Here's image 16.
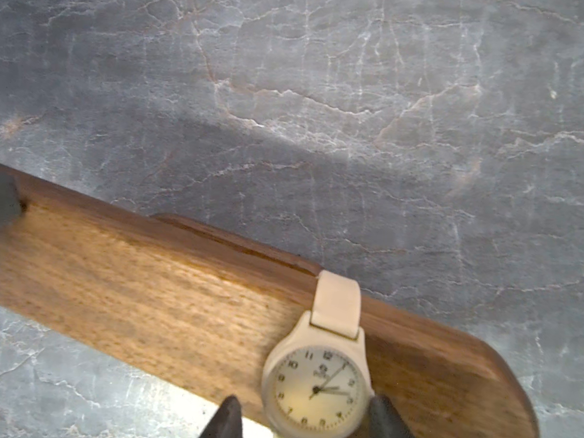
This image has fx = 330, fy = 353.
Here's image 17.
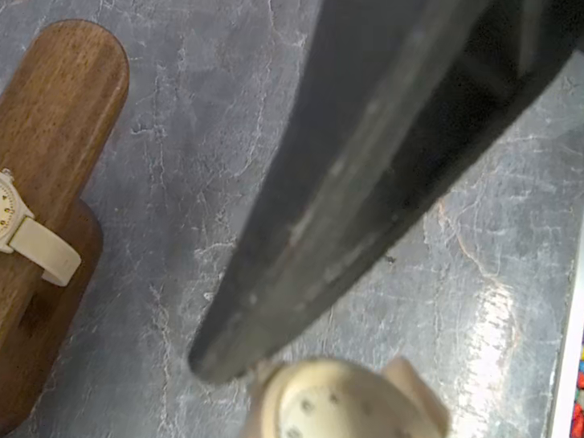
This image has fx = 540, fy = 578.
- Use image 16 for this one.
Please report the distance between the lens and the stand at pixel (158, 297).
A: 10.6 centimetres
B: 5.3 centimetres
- A
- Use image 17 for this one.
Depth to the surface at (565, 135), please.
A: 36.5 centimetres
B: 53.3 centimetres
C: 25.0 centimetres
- A
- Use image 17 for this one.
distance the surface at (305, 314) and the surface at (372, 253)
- 1.5 centimetres.
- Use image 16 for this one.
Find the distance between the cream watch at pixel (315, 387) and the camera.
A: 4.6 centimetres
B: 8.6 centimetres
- B
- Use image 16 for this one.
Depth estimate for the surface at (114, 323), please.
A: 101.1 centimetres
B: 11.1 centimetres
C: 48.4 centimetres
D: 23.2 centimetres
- B
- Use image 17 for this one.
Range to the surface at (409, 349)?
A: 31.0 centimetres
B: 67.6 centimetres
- A
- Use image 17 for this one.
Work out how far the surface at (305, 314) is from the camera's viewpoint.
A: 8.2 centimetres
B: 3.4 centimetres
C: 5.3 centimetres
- A
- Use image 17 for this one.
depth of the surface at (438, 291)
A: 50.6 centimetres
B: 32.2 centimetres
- B
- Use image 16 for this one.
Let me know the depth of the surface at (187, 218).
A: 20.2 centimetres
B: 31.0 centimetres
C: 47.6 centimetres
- A
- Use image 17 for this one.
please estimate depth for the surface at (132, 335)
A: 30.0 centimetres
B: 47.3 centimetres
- A
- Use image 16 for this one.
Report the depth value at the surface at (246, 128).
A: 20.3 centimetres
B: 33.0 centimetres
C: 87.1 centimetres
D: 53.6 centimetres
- A
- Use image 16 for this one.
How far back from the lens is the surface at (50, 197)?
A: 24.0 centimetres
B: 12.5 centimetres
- B
